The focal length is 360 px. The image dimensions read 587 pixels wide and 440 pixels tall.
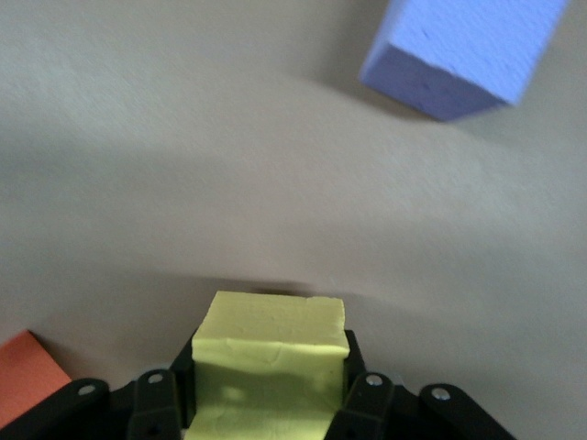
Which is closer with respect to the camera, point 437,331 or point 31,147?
point 31,147

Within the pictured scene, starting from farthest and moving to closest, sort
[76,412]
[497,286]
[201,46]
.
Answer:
[497,286] → [201,46] → [76,412]

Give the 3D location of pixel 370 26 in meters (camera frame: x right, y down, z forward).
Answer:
(0.041, -0.109, 0.194)

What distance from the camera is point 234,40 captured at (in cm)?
19.1

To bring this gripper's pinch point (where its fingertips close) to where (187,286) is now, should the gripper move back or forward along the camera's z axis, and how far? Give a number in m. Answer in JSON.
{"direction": "forward", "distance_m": 0.045}

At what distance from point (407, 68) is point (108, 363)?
0.758 ft

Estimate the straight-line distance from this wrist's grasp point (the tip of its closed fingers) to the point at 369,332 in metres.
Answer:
0.079

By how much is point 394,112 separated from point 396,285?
0.336 feet

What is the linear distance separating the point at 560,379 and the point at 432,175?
0.165m

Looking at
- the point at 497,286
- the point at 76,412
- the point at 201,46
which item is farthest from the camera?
the point at 497,286

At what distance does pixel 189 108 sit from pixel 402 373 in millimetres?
205

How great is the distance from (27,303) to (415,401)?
21.6cm

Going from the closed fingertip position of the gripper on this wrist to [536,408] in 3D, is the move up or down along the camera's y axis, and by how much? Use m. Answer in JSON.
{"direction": "down", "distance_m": 0.061}

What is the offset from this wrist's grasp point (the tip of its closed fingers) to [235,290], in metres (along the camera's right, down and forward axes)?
(-0.026, -0.023, 0.047)

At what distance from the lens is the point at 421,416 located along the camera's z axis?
10.5cm

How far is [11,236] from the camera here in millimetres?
199

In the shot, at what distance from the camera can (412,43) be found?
0.139 m

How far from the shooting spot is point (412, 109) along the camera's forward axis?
0.665ft

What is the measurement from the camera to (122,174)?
19.8cm

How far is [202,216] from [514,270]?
0.194 metres

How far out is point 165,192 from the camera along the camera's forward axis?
201 millimetres

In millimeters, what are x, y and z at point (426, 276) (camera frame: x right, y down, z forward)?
(80, 32, 217)

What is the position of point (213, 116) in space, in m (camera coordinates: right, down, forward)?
(-0.046, -0.059, 0.196)

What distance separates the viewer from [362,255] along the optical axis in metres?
0.213

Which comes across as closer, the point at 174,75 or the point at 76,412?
the point at 76,412

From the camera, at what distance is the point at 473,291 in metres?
0.221

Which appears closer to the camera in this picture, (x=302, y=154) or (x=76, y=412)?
(x=76, y=412)
